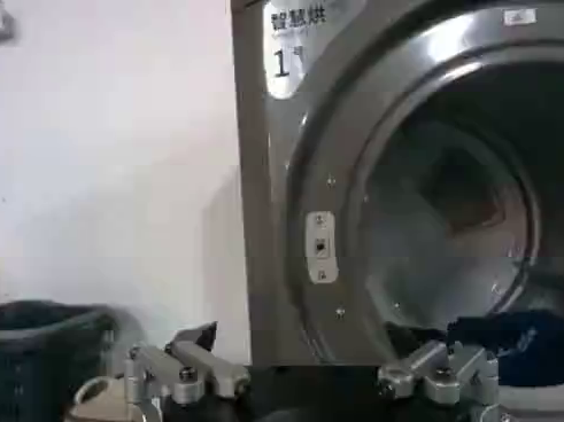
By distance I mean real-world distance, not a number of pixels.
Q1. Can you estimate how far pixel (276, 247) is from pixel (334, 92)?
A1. about 3.0 centimeters

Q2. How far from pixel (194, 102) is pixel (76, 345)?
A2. about 12.8 centimeters

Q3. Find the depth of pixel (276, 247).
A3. about 7.0 centimeters

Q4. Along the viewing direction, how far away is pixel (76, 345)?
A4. about 16.9 centimeters

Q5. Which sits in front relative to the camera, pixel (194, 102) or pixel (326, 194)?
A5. pixel (326, 194)

